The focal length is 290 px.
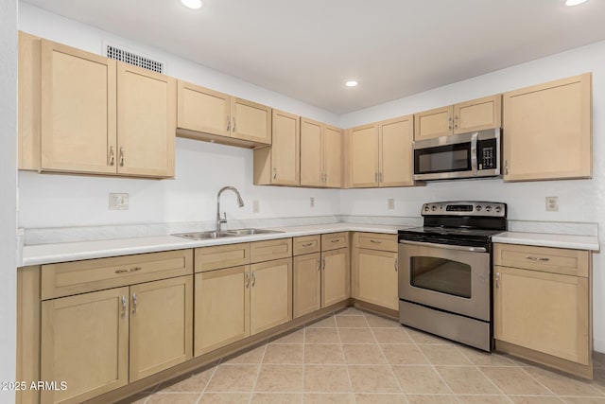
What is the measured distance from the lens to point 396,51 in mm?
2459

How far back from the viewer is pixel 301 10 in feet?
6.40

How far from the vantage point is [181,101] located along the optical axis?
7.50 feet

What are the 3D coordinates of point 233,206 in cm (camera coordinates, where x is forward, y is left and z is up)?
(298, 71, -5)

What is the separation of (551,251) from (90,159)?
10.5 feet

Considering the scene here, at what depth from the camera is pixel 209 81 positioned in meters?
2.75

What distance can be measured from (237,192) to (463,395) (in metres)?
2.33

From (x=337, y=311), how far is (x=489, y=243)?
1699 mm

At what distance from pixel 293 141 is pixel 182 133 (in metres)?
1.15

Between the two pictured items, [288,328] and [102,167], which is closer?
[102,167]

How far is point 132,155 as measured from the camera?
205cm

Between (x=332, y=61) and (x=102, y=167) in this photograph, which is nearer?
(x=102, y=167)

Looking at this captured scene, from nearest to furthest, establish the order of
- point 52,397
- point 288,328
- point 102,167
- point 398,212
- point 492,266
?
1. point 52,397
2. point 102,167
3. point 492,266
4. point 288,328
5. point 398,212

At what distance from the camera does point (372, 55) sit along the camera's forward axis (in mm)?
2525

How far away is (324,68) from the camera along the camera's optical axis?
2770mm

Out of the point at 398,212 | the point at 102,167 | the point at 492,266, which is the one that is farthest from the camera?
the point at 398,212

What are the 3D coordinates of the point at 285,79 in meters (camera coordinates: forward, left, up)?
(3.01, 0.17, 1.26)

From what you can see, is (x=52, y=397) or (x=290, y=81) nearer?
(x=52, y=397)

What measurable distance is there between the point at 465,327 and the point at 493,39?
7.58ft

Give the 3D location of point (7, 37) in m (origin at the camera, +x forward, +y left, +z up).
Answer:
(0.41, 0.42, 0.23)

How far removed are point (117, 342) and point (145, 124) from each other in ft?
4.72

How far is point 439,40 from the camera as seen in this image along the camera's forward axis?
2273 mm

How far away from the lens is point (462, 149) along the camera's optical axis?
106 inches
